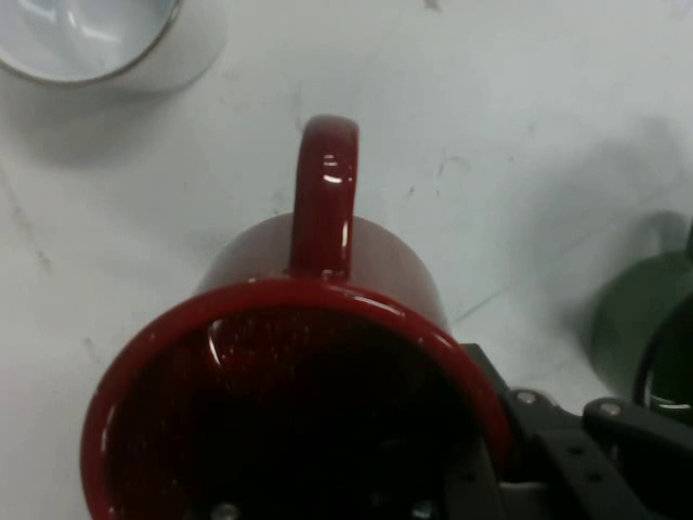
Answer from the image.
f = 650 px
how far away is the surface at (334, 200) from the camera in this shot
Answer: 120 millimeters, roughly.
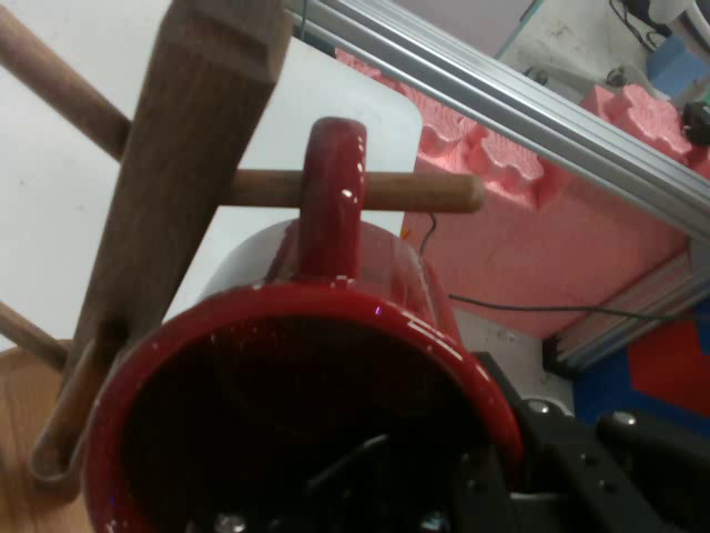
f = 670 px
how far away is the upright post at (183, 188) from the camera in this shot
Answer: 151 millimeters, roughly.
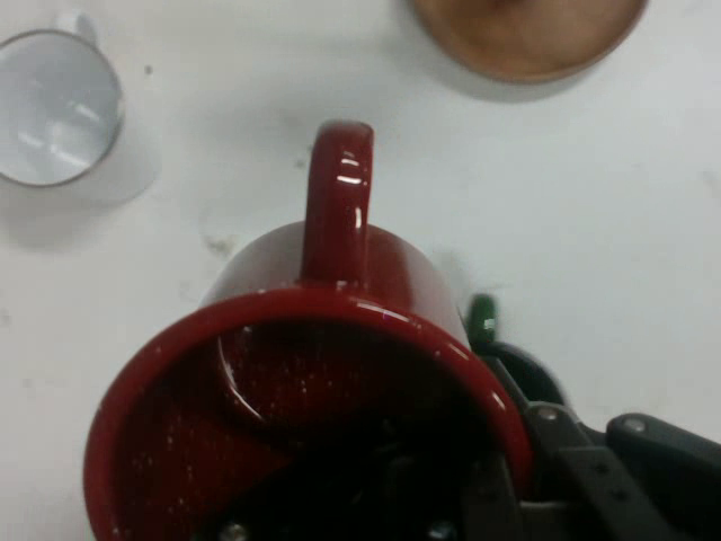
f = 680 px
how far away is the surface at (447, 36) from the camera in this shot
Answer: 423 millimeters, roughly.
